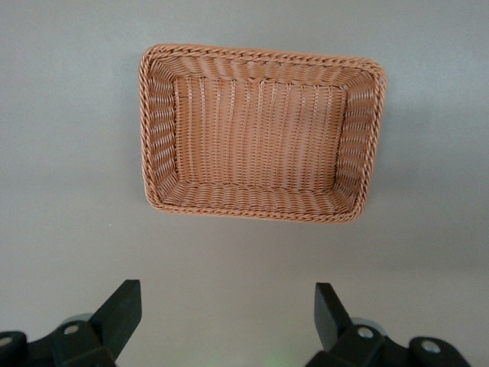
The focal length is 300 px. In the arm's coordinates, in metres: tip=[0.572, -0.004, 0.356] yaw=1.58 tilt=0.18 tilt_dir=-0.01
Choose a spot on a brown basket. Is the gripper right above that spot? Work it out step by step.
Brown basket: pixel (260, 210)
Going straight down, the gripper lands at: (241, 167)
Gap right in the image: about 0.029 m
Gap up in the image: about -0.060 m
Image right, in the arm's axes = (cos(yaw), sin(yaw)) = (cos(1.58), sin(1.58)) = (-0.009, 1.000)
Image up, in the arm's axes = (-sin(yaw), cos(yaw)) = (-1.000, -0.009)
Move = gap right * image right + gap up * image up = 0.029 * (-0.009, 1.000) + (-0.060) * (-1.000, -0.009) = (0.060, 0.030) m
New position = tip + move = (0.572, -0.004) + (0.060, 0.030) = (0.632, 0.026) m
Length of the move = sqrt(0.060^2 + 0.030^2) = 0.067 m
Lined up (within 0.02 m)? 0.067 >= 0.02, so no
